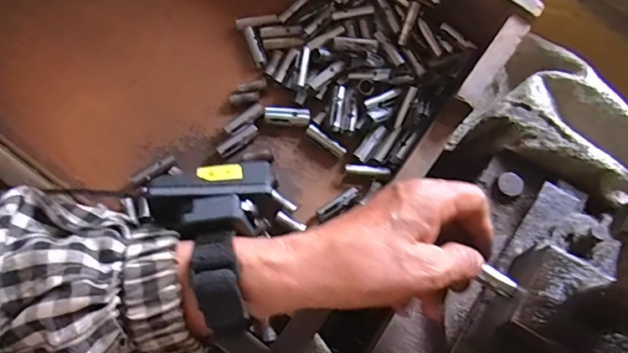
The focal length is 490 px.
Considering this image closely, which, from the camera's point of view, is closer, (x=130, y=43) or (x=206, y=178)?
(x=206, y=178)

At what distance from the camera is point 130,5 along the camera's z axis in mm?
461

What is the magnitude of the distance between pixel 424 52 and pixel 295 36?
11.3cm

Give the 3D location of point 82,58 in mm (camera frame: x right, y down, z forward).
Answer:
(-201, -102, 423)

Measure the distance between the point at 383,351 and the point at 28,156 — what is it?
1.065 ft

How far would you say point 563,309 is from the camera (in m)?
0.257

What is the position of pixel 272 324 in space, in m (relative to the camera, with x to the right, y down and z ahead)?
(-0.030, 0.106, 0.351)

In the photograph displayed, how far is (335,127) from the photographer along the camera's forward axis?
15.64 inches

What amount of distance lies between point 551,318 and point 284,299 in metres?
0.142

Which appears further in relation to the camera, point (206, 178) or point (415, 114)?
point (415, 114)

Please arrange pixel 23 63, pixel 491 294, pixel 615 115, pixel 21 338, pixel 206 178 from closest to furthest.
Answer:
pixel 21 338
pixel 206 178
pixel 491 294
pixel 615 115
pixel 23 63

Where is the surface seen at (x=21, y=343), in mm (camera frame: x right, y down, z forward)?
(-138, 79, 231)

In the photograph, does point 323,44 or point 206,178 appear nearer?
point 206,178

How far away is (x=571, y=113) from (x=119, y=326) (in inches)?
14.15

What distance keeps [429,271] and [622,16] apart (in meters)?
0.387

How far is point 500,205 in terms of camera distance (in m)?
0.371

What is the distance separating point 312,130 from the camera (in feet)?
1.328

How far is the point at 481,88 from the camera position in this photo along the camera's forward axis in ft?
1.150

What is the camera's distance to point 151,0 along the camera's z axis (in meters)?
0.466

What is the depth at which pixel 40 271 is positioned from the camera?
232mm

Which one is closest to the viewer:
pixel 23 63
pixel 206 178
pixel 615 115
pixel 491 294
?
pixel 206 178

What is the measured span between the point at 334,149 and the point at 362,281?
0.176 m

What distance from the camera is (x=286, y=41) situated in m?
0.429
